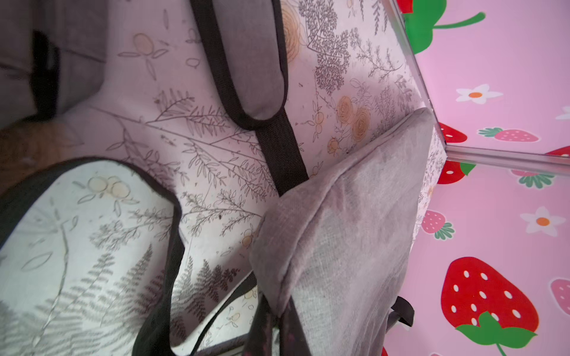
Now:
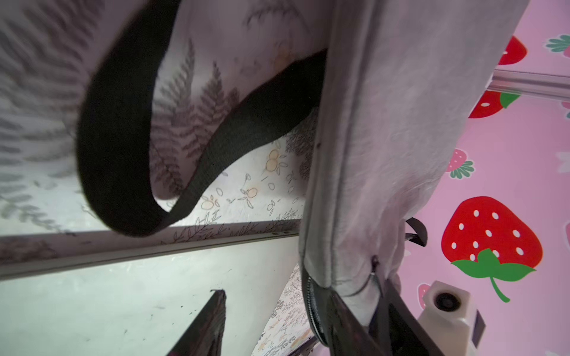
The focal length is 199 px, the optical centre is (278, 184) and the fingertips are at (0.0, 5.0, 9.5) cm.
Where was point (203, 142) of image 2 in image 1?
[199, 300]
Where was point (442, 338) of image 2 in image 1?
out of view
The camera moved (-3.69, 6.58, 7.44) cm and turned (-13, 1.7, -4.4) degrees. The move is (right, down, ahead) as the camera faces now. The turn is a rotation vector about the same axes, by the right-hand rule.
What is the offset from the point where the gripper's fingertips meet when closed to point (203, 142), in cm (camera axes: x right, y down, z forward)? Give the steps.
Match in image 1: (199, 300)
Lens distortion: small, but non-square pixels can throw off triangulation
Estimated depth ≈ 10.4 cm
Right of the camera = (x - centre x) × depth / focal length = (203 - 278) × 10.4 / 199 = -3.9 cm
Down from the camera = (y - centre y) × depth / focal length = (142 - 184) × 10.4 / 199 = -2.2 cm
From the fingertips = (right, down, depth) - fingertips = (-3.9, -2.2, 10.4) - (0.0, 5.0, 9.5) = (-3.9, -7.2, 0.9) cm
Between the fingers? no
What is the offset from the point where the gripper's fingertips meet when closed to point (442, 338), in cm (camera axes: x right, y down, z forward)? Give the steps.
Match in image 1: out of view, so can't triangulate
Estimated depth ≈ 17.3 cm
Right of the camera ≈ 14.4 cm
Down from the camera ≈ 12.5 cm
From the fingertips = (right, down, depth) - fingertips = (14.4, 12.5, 17.3) - (0.0, 5.0, 9.5) = (14.4, 7.5, 7.8) cm
Between the fingers? no
